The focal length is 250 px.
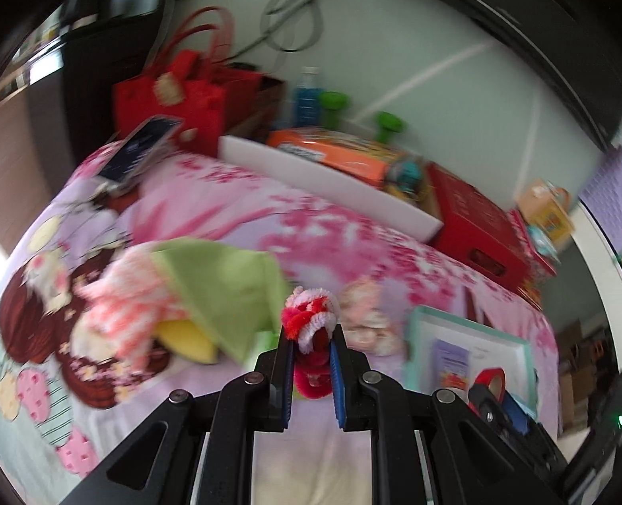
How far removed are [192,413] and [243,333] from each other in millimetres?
122

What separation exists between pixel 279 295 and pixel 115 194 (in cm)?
29.7

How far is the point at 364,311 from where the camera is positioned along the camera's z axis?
0.766ft

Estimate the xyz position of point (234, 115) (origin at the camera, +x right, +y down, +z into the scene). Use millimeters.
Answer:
(-137, -252, 378)

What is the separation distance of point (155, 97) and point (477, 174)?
841mm

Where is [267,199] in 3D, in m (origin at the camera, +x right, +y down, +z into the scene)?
(-0.062, -0.078, 0.346)

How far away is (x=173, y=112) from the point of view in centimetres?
35.8

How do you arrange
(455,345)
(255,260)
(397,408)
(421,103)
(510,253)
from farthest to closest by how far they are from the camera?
(421,103) → (510,253) → (455,345) → (255,260) → (397,408)

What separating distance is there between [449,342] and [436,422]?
11.22 inches

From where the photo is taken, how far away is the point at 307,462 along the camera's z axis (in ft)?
0.516

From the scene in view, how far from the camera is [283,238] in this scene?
309 mm

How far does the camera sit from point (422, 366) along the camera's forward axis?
9.84 inches

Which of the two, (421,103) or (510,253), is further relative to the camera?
(421,103)

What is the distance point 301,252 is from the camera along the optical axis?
0.303 metres

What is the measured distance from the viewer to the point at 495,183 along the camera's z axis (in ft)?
1.912

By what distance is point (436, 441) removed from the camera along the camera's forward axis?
49mm

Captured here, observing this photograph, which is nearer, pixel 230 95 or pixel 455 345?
pixel 455 345

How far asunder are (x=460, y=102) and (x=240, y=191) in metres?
0.595

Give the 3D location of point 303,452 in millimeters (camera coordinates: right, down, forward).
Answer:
(-6, 176, 163)

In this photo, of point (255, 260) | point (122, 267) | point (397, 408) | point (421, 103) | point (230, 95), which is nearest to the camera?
point (397, 408)

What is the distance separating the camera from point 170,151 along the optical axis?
361mm

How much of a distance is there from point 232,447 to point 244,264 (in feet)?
0.569

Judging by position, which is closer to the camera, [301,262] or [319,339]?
[319,339]
